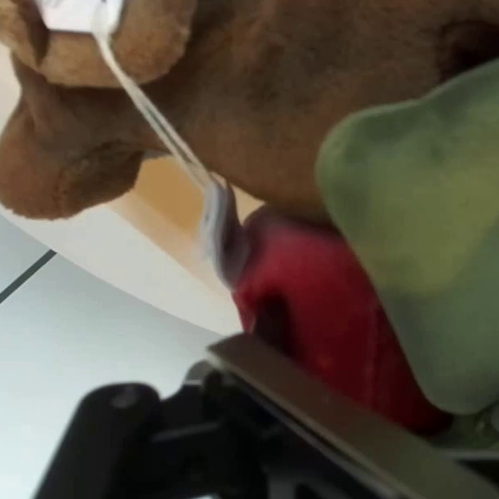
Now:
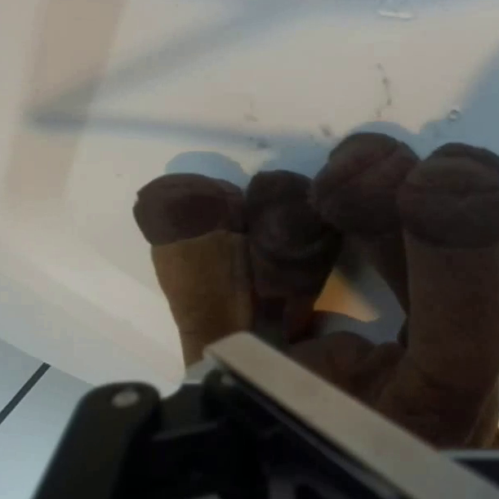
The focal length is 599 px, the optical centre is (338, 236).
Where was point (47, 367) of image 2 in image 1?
[48, 258]
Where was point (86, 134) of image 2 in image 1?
out of view
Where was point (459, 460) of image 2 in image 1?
on the gripper
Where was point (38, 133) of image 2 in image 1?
out of view
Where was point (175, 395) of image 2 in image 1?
on the gripper
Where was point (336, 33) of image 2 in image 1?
out of view
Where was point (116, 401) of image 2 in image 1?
on the gripper
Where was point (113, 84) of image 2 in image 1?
out of view
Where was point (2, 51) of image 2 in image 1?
out of view
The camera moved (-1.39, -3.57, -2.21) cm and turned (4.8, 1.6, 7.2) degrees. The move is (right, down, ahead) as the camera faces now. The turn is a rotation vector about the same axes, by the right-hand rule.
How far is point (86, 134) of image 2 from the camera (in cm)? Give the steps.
In image 1: out of view, so can't triangulate
Depth ~ 20.3 cm
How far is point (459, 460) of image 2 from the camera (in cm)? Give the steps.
In image 1: it moves with the camera, so can't triangulate
Depth ~ 9.3 cm
